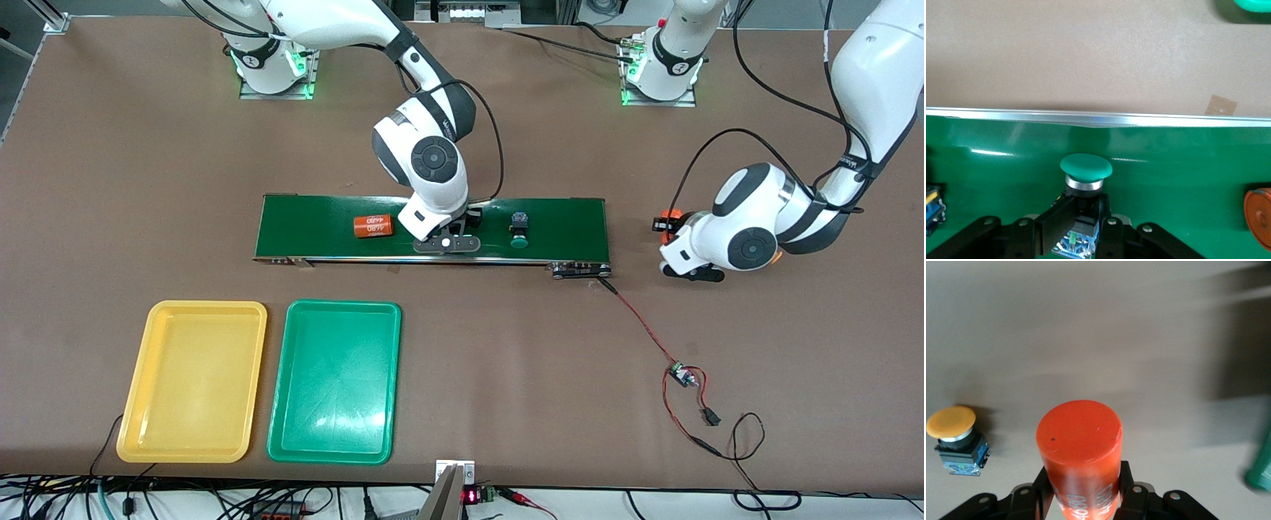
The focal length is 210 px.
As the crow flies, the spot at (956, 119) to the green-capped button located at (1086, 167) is 12 cm.
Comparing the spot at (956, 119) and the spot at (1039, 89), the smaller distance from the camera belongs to the spot at (956, 119).
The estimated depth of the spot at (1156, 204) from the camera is 21 cm.
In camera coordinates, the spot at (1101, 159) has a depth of 19 cm.
